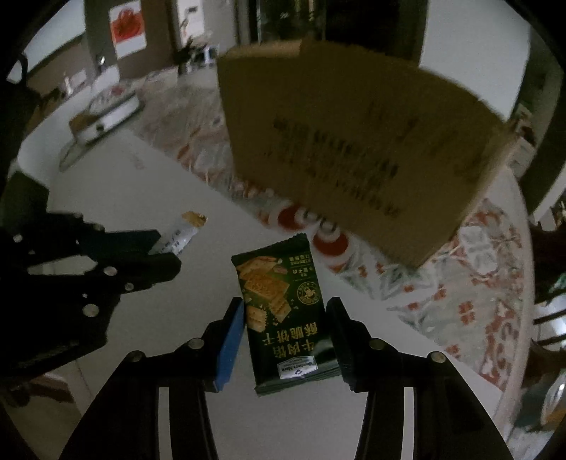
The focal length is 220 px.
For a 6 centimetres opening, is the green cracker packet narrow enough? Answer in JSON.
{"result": true}
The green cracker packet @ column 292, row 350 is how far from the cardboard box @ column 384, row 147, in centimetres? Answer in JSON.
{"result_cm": 12.7}
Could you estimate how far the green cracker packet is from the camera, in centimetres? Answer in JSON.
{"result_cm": 9.7}
